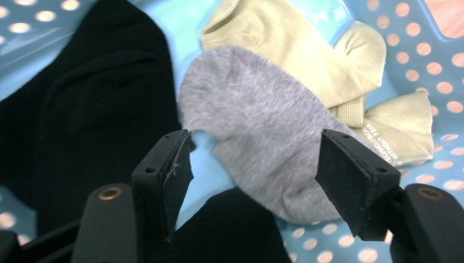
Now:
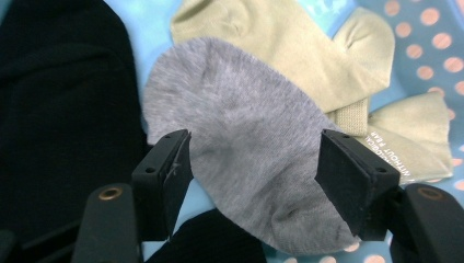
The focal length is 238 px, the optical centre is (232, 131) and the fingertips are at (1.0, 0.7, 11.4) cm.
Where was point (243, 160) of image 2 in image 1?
[260, 145]
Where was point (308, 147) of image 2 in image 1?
[313, 136]
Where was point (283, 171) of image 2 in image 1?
[293, 156]
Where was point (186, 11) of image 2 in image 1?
[214, 24]
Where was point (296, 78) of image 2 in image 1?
[303, 79]
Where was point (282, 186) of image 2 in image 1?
[292, 169]
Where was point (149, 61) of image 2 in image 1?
[184, 65]
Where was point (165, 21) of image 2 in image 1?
[196, 32]
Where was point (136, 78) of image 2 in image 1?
[173, 78]
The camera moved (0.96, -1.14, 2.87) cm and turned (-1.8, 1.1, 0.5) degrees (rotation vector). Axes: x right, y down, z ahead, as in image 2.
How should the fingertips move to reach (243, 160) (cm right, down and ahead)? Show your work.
Same point in image 1: (260, 145)
Lens distortion: small
Without the rotation = (260, 145) rotated by (1.8, -1.1, -0.5) degrees = (255, 137)
Parallax in y = 137 - 160 = -23 px
Pixels from centre = 137 - 131 = 6 px
Depth = (focal length · move down - pixels from centre · move ahead) / parallax = (238 · (-1.14) - 6 · 2.87) / (-23) = (-271.32 - 17.22) / (-23) = -288.54 / (-23) = 12.5 cm
Right of the camera = (x - centre x) · depth / focal length = (243 - 232) · 12.5 / 238 = 0.6 cm
Down from the camera = (y - centre y) · depth / focal length = (160 - 131) · 12.5 / 238 = 1.5 cm
Offset = (right, down, depth) - fingertips = (0.6, 1.5, 12.5) - (1.0, 0.7, 11.4) = (-0.4, 0.8, 1.1) cm
Between the fingers? maybe
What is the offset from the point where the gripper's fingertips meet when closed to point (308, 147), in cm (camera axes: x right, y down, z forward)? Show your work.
Same point in image 1: (313, 136)
Lens distortion: small
Without the rotation = (313, 136) rotated by (1.8, -1.1, -0.5) degrees = (308, 128)
Parallax in y = 128 - 147 = -19 px
Pixels from centre = 128 - 131 = -3 px
Depth = (focal length · move down - pixels from centre · move ahead) / parallax = (238 · (-1.14) - (-3) · 2.87) / (-19) = (-271.32 - (-8.61)) / (-19) = -262.71 / (-19) = 13.8 cm
Right of the camera = (x - centre x) · depth / focal length = (308 - 232) · 13.8 / 238 = 4.4 cm
Down from the camera = (y - centre y) · depth / focal length = (147 - 131) · 13.8 / 238 = 0.9 cm
Offset = (right, down, depth) - fingertips = (4.4, 0.9, 13.8) - (1.0, 0.7, 11.4) = (3.4, 0.2, 2.4) cm
Between the fingers? no
